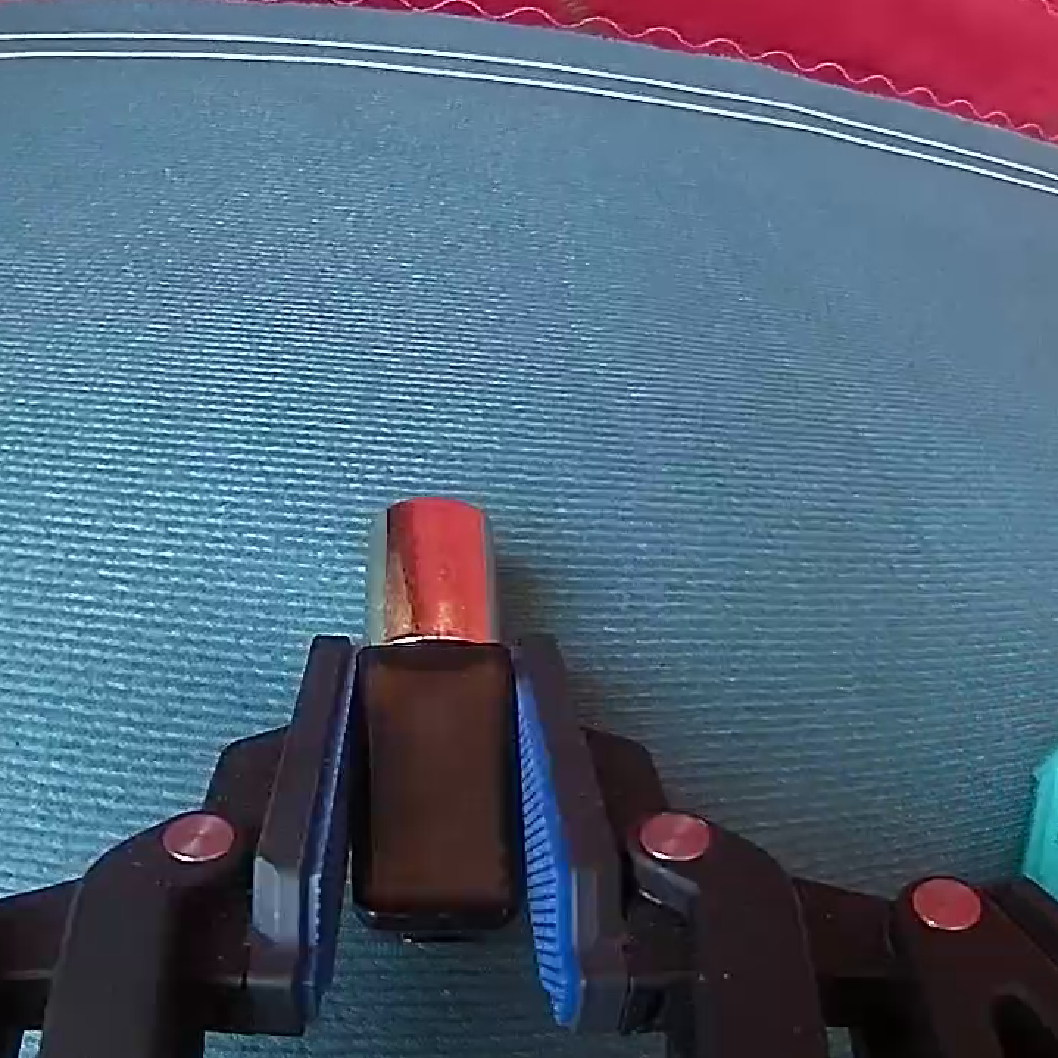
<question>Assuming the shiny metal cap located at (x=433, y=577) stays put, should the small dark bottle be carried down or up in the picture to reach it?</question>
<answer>Up.</answer>
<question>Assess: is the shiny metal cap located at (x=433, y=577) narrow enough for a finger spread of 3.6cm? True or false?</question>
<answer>True.</answer>
